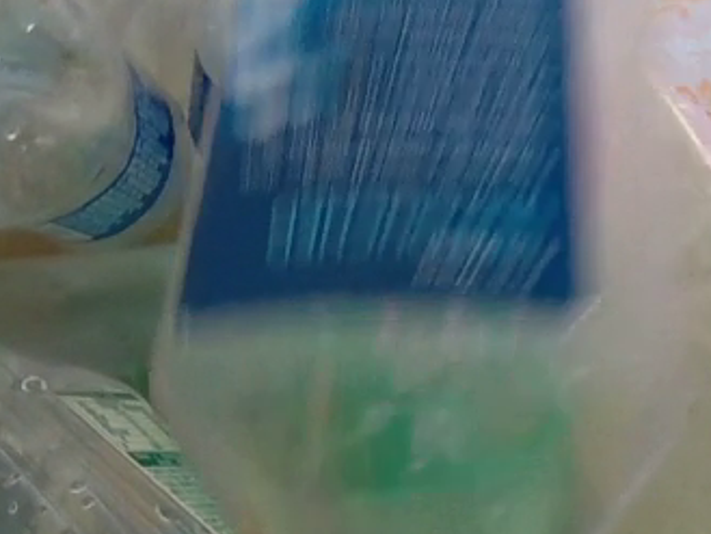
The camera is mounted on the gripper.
Report the depth value at pixel 692,375. -> Pixel 692,375 sits about 25.0 centimeters away.
Report the depth value at pixel 668,208. -> Pixel 668,208 sits about 26.6 centimeters away.
Report the depth value at pixel 701,29. -> Pixel 701,29 sits about 40.0 centimeters away.
Report the depth value at pixel 383,420. -> Pixel 383,420 sits about 9.2 centimeters away.
Report the depth value at pixel 85,68. -> Pixel 85,68 sits about 21.2 centimeters away.
Report the depth value at pixel 353,271. -> Pixel 353,271 sits about 9.5 centimeters away.
what is distance of pixel 448,331 to the camera -> Close to 9.2 centimeters.
